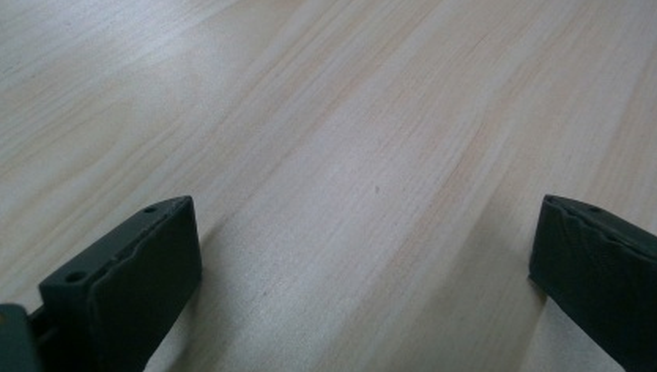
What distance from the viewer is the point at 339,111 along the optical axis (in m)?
0.123

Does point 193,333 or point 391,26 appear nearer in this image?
point 193,333

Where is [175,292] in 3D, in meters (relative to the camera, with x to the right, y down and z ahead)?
(-0.033, 0.023, 0.075)

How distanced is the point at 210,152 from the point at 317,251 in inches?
1.96

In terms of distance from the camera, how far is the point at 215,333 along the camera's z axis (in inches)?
3.57

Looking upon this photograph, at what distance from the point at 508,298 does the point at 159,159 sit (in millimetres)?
115

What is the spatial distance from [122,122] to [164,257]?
73 millimetres

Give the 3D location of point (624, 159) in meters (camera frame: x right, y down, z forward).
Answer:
(0.100, -0.009, 0.114)

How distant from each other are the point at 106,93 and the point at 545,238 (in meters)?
0.149

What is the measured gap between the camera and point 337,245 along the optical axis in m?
0.101

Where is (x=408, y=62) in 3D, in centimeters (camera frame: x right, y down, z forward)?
(3.1, -4.8, 13.3)

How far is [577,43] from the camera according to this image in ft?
0.455

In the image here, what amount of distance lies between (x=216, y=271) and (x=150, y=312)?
1.26 inches

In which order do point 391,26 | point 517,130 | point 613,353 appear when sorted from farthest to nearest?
1. point 391,26
2. point 517,130
3. point 613,353

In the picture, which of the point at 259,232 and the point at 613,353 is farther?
the point at 259,232

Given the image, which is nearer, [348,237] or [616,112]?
[348,237]

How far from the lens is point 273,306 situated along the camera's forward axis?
9.4 cm

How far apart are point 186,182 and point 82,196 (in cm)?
3.2

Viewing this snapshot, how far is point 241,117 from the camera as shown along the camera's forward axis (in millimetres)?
121

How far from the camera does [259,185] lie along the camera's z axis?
110 mm

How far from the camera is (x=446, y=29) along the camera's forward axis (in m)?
0.142

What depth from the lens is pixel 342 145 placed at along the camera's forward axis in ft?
0.381

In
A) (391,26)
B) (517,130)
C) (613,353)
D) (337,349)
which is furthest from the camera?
(391,26)
